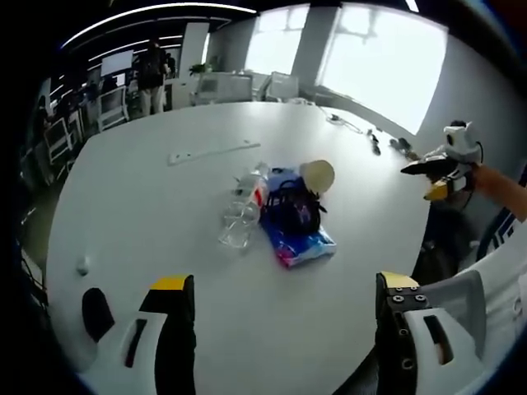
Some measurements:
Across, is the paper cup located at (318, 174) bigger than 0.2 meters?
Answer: No.
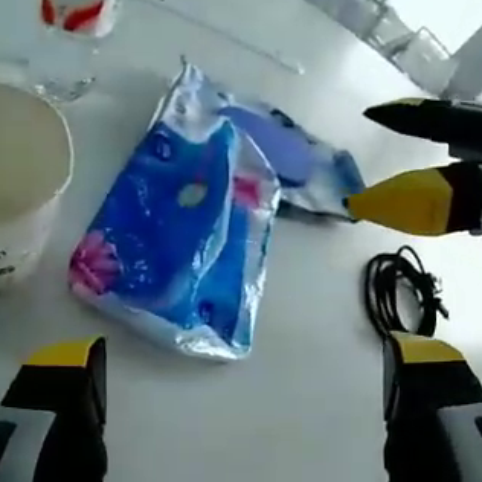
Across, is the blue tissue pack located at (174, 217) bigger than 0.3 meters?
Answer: No.
